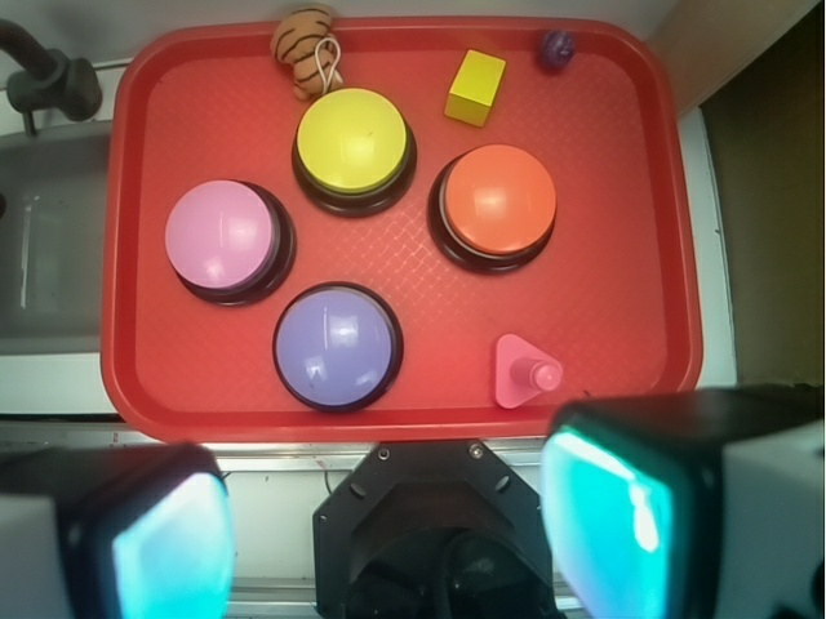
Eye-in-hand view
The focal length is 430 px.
Jaw opening for the pink button?
0.069 m

